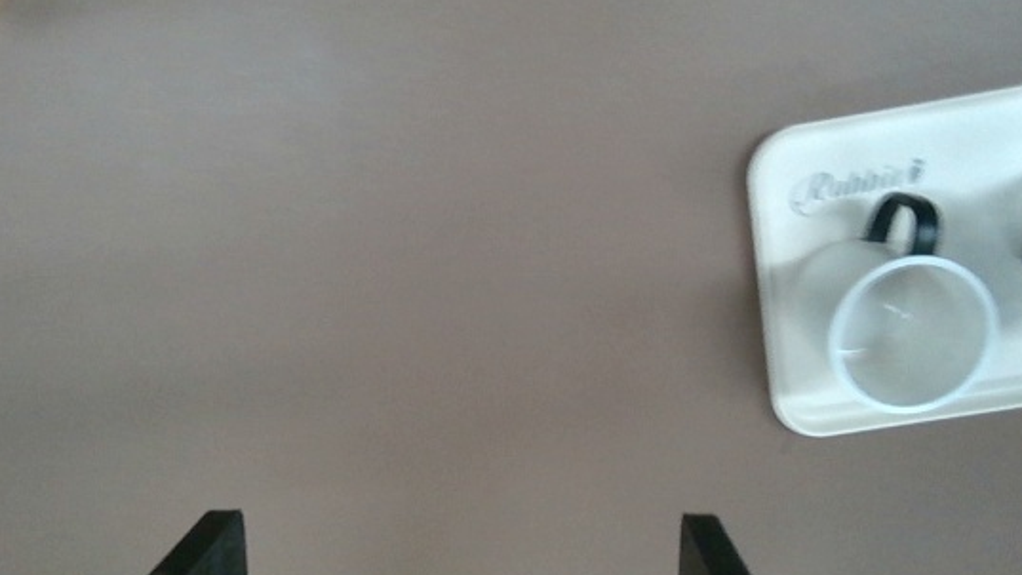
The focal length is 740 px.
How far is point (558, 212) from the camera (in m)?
0.51
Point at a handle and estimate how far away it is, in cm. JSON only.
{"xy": [923, 210], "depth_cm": 42.6}
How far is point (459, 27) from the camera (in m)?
0.48
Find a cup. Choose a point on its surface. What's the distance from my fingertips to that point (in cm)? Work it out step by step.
Where the fingertips would meet: pixel (462, 553), depth ≈ 16.4 cm
Cup: pixel (903, 322), depth ≈ 50.7 cm
Forward = object depth - fingertip depth = 50.7 - 16.4 = 34.3 cm
Right of the fingertips ≈ 28.3 cm
Down from the fingertips ≈ -2.9 cm
Total distance = √(forward² + right² + down²) = √(34.3² + 28.3² + (-2.9)²) = 44.6 cm
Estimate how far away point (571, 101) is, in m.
0.49
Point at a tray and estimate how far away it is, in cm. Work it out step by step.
Location: (969, 153)
Opposite edges: (922, 105), (967, 414)
Apparent span = √((967 - 922)² + (414 - 105)²) = 312 px
Real span ≈ 22.0 cm
Distance = focal length · real span / apparent span = 740 · 22.0 / 312 = 52.2 cm
